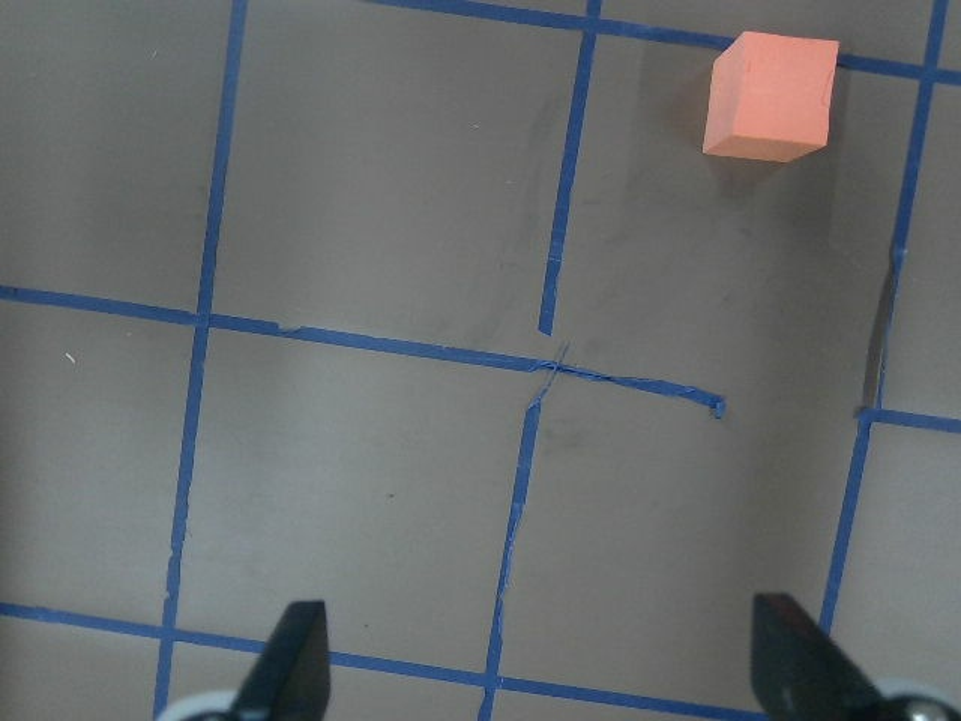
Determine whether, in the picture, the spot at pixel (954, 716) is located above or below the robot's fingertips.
below
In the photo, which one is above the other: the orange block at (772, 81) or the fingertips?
the orange block at (772, 81)
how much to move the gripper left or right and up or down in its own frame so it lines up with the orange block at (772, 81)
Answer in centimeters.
right: 16.0 centimeters, then up: 19.9 centimeters
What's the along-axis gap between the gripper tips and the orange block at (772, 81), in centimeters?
roughly 28.3 centimeters
